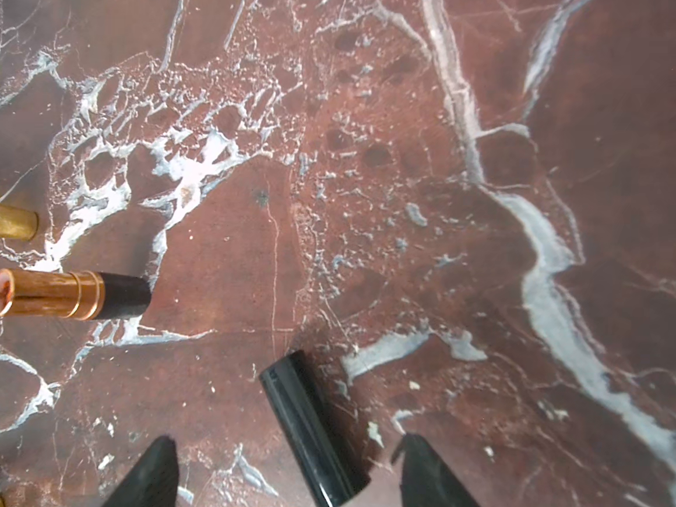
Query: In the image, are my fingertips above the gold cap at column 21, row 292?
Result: no
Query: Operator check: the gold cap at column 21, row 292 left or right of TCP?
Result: left
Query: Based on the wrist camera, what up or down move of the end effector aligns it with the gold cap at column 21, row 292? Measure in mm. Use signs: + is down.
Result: -5
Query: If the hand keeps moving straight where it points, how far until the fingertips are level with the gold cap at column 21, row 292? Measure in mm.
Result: 57
